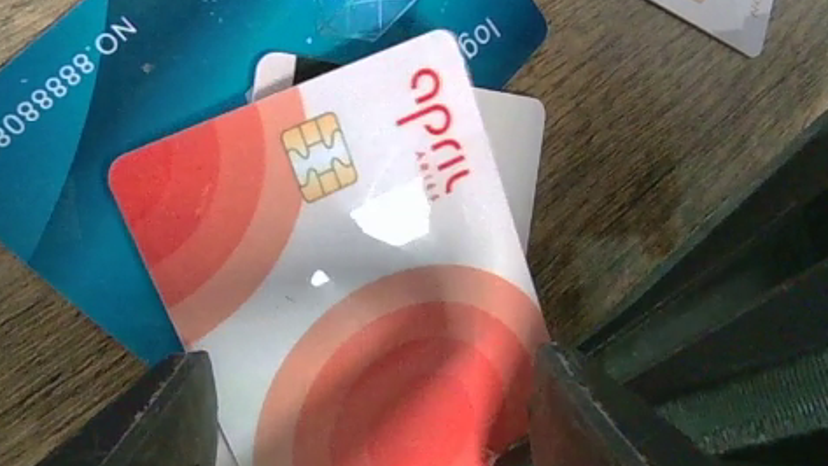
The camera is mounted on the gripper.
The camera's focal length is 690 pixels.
Prompt: Along the horizontal axis, is the blue card at x=221, y=48 left of the end effector?
Response: yes

Prompt: Based on the image, should the gripper go right or left to steer clear of the plain white card at x=513, y=144?
Response: left

Prompt: On screen, is the plain white card at x=513, y=144 positioned down or up compared with the blue card at x=221, y=48?
Response: down

